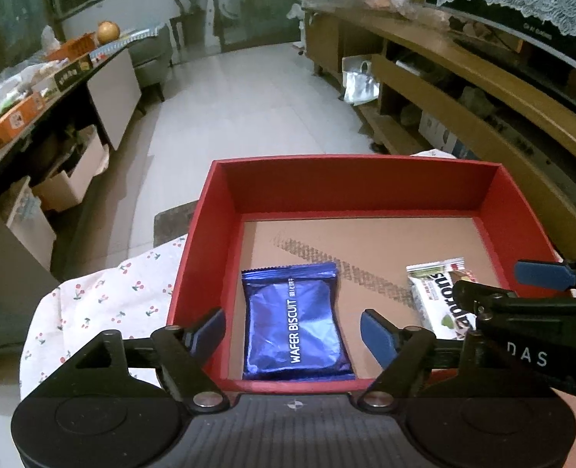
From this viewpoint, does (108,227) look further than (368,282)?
Yes

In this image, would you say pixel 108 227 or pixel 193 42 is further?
pixel 193 42

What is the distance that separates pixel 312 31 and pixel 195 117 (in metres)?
0.679

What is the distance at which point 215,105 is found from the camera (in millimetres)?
1193

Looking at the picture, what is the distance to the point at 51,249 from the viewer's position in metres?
0.490

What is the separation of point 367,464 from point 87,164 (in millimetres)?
850

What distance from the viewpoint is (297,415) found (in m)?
0.054

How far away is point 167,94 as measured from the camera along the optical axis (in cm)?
142.2

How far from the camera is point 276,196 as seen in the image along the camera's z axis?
27.4cm

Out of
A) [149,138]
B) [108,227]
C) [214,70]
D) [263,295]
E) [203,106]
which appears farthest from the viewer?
[214,70]

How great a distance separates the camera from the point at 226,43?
6.692 feet

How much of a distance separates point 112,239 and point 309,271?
677mm

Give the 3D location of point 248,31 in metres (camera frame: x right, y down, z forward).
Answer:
(-0.347, -1.734, 2.004)

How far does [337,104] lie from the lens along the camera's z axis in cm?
109.1

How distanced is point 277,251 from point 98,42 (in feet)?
5.720

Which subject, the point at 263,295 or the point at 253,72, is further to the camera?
the point at 253,72

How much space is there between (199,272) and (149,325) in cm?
8.3

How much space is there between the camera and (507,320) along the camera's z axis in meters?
0.092

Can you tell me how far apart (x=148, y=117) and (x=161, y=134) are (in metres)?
0.293

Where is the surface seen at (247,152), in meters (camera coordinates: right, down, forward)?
(-0.129, -0.260, 0.895)

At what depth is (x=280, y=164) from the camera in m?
0.246

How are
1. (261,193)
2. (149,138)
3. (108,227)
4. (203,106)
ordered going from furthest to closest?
1. (203,106)
2. (149,138)
3. (108,227)
4. (261,193)

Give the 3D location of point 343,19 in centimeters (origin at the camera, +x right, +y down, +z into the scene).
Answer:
(17.7, -71.4, 75.2)
